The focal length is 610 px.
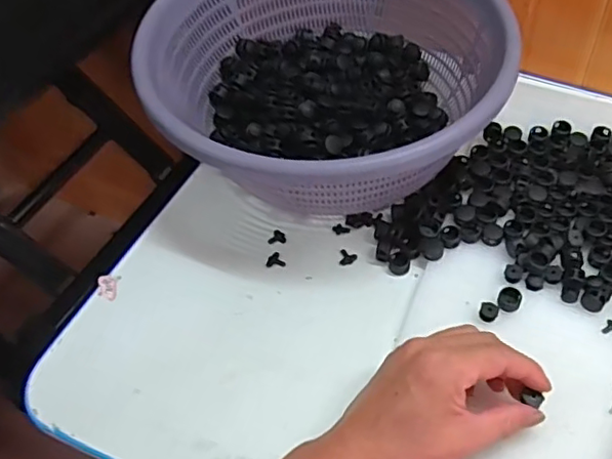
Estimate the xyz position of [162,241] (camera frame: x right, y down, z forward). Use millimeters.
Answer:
(-114, 11, 519)

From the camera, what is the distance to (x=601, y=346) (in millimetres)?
407

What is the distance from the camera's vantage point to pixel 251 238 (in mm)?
515

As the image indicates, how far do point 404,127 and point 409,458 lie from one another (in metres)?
0.299

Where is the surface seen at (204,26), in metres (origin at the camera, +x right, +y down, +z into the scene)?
(-0.085, -0.174, 0.565)

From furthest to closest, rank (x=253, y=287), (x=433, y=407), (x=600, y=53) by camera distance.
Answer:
(x=600, y=53), (x=253, y=287), (x=433, y=407)

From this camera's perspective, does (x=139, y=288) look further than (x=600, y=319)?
Yes

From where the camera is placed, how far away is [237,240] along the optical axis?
516 mm

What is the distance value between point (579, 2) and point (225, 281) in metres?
0.390

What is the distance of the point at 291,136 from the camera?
0.530 metres

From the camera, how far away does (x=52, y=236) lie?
1424 mm

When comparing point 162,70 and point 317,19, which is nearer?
point 162,70

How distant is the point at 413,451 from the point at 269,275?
202mm

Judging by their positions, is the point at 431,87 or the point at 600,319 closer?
the point at 600,319

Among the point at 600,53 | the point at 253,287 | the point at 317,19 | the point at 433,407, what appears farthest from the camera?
the point at 317,19

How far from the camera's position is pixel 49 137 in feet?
2.124

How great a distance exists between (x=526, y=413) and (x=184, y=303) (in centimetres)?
26.9

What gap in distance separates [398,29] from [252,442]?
0.404 meters

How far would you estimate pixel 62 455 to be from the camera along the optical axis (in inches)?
42.05

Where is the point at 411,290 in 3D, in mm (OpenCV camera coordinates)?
(82, 47, 465)

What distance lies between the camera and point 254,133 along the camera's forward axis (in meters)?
0.551

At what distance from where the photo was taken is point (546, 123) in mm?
534

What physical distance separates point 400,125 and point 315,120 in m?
0.074
